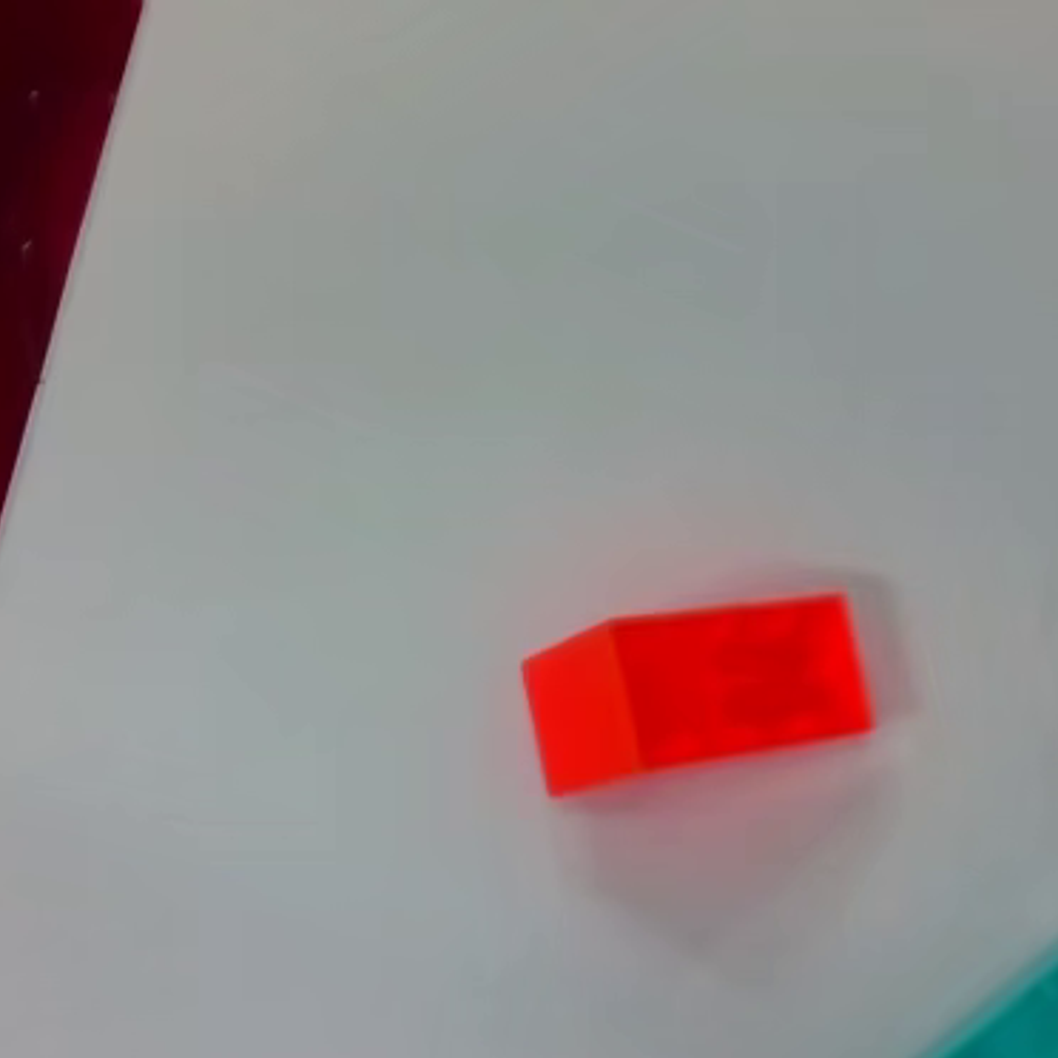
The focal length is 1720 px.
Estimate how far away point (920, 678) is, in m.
0.191
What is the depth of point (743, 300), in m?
0.195
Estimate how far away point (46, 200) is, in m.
0.689
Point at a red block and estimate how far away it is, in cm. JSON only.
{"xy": [698, 695], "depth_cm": 17.7}
